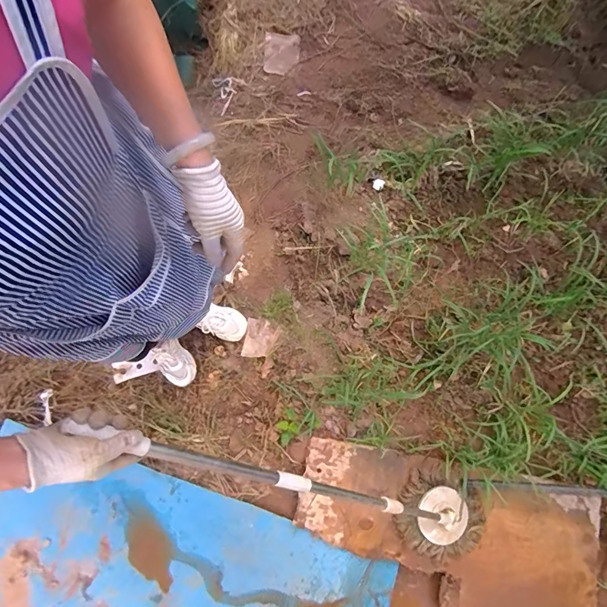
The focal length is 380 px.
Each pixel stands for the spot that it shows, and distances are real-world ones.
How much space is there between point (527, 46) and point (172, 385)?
1847mm

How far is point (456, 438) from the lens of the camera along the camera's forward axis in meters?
1.16

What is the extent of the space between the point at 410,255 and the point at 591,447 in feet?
2.41

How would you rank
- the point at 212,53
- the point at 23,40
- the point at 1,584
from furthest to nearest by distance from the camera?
1. the point at 212,53
2. the point at 1,584
3. the point at 23,40

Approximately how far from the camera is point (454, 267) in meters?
1.34

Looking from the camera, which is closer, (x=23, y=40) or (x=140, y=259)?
(x=23, y=40)

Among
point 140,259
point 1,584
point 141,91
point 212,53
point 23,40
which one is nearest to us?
point 23,40

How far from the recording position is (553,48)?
156.4cm

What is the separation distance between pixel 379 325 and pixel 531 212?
0.66 metres

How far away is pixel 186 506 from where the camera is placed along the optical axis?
1.16 meters

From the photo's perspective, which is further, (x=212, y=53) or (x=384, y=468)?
(x=212, y=53)

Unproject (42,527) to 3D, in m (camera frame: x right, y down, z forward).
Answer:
(-0.767, 0.659, 1.131)

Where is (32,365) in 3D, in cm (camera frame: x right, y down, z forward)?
(-87.0, 19.9, 123.7)

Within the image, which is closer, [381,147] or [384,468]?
[384,468]

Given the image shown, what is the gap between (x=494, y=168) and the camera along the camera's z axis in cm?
134.1

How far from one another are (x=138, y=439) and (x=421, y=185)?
121.6 centimetres

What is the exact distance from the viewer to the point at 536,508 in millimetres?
1155

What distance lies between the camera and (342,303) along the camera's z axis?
1.25 m

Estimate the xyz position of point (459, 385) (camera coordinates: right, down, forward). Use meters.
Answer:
(0.509, 0.266, 1.254)

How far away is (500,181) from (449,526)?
1125mm

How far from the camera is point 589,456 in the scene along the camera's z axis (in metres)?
1.07

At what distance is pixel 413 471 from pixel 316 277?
26.19 inches

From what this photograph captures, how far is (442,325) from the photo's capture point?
126.2cm
